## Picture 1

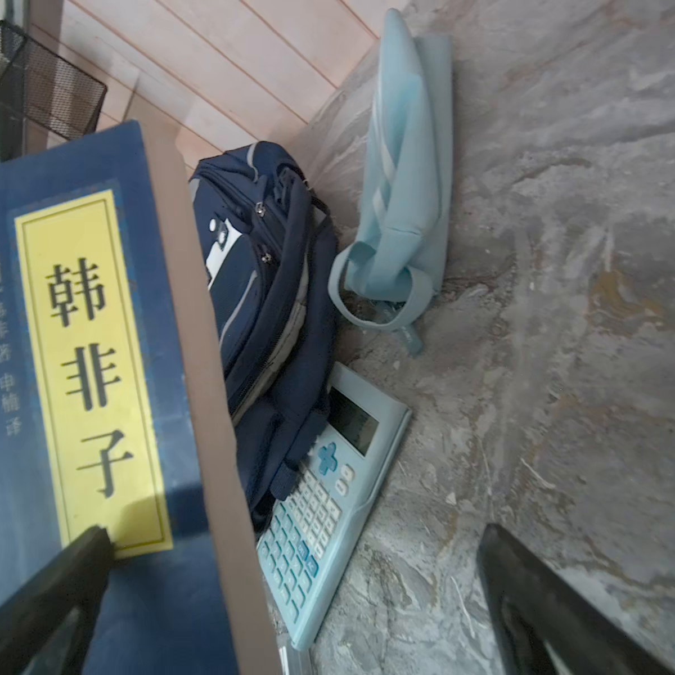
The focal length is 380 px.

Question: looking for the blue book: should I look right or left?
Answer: left

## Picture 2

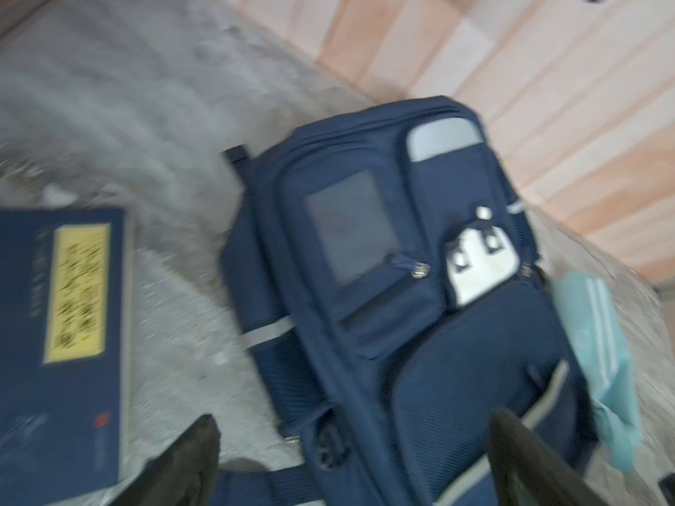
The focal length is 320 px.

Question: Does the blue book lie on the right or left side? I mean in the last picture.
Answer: left

